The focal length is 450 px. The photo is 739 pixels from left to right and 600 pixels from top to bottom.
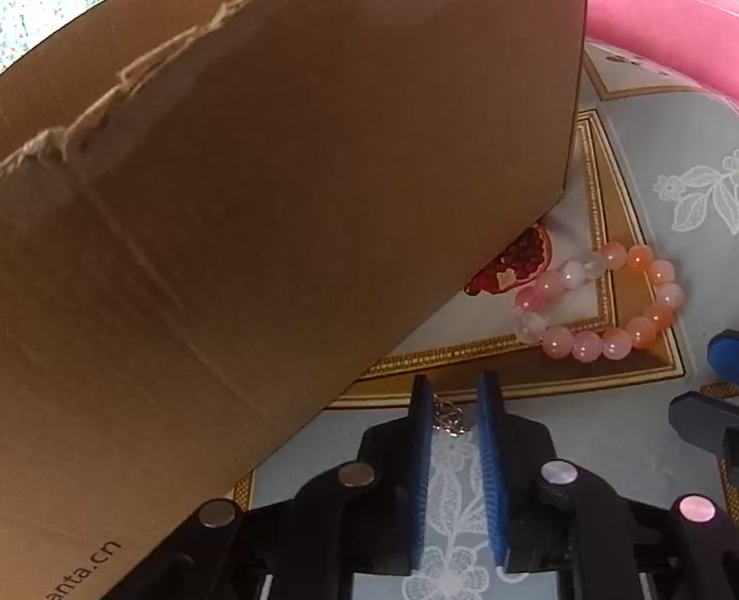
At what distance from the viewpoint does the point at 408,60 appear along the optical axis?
3.03 inches

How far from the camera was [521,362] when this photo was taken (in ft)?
0.412

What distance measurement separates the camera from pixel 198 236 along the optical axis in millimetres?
72

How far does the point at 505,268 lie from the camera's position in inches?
5.78

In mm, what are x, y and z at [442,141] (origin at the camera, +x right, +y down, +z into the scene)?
(16, -37, 98)

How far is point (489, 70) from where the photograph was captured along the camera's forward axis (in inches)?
3.65

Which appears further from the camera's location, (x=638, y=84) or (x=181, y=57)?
(x=638, y=84)

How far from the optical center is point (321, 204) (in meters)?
0.086

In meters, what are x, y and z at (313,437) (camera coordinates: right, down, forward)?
(-0.017, 0.040, 0.127)

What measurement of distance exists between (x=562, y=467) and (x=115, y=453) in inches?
3.68

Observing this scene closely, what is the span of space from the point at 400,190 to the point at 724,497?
119 mm

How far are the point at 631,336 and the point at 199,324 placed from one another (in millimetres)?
114

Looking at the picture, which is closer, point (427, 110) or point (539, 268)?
point (427, 110)

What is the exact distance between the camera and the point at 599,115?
170mm

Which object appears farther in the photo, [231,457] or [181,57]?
[231,457]

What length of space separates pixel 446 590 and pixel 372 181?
0.099m

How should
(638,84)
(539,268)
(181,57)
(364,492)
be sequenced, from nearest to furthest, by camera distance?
(181,57), (364,492), (539,268), (638,84)

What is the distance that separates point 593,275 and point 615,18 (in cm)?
21.3

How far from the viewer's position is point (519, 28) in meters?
0.089

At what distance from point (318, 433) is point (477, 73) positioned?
0.347 feet

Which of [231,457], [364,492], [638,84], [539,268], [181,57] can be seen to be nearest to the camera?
[181,57]

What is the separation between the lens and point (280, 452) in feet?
0.415

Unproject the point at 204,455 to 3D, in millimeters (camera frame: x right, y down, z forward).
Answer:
(-44, 40, 106)
